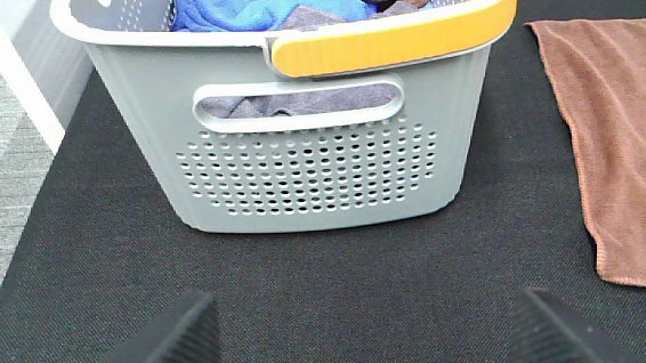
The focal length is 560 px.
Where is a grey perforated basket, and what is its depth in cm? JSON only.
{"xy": [386, 162], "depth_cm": 38.7}
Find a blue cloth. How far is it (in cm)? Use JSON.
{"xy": [203, 10], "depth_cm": 49.5}
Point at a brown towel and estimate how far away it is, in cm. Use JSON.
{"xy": [643, 85], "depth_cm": 53.4}
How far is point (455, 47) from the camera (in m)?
0.311
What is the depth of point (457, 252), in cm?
42.5
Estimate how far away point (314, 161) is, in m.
0.372
